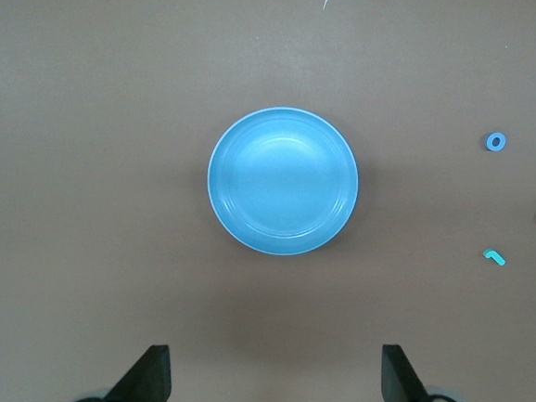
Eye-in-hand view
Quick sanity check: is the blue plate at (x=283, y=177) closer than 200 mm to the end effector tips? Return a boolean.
false
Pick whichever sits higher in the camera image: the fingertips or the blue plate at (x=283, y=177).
the blue plate at (x=283, y=177)
